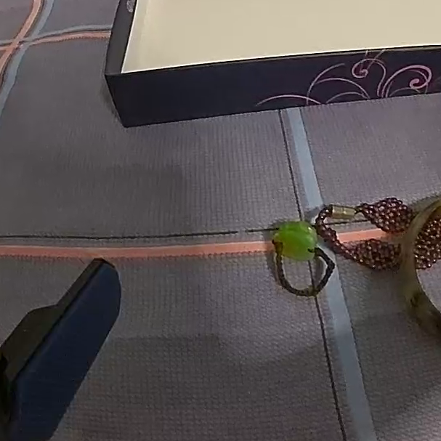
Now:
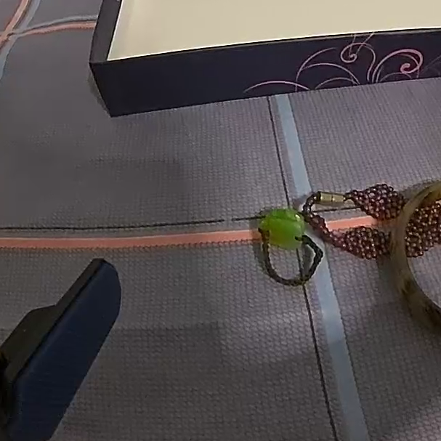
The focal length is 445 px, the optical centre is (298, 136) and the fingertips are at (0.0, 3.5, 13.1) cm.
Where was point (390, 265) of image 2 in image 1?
[399, 277]
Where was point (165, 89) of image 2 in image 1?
[178, 102]
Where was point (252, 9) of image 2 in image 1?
[263, 22]
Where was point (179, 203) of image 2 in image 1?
[193, 214]
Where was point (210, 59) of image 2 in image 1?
[223, 72]
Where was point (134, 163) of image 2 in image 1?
[148, 174]
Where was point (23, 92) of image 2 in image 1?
[35, 101]
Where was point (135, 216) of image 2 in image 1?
[150, 226]
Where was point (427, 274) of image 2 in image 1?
[435, 285]
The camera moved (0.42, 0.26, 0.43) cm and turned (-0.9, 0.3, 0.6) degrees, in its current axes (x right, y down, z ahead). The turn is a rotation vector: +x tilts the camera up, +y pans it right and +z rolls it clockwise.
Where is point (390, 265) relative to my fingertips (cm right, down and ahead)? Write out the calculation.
In image 1: (399, 277)
Lens distortion: too large to triangulate
Depth by eye ≈ 14.8 cm
Right of the camera ≈ 3.2 cm
Down from the camera ≈ 4.5 cm
Offset = (right, down, depth) − fingertips = (3.2, 4.5, 14.8) − (0.0, 3.5, 13.1) = (3.2, 1.0, 1.7) cm
Would the fingertips close on that exact spot? maybe
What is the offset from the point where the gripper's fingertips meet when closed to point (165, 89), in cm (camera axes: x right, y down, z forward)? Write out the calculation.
In image 1: (178, 102)
Lens distortion: too large to triangulate
Depth by eye ≈ 19.2 cm
Right of the camera ≈ -5.9 cm
Down from the camera ≈ -2.1 cm
Offset = (right, down, depth) − fingertips = (-5.9, -2.1, 19.2) − (0.0, 3.5, 13.1) = (-5.9, -5.6, 6.1) cm
Would the fingertips close on that exact spot? no
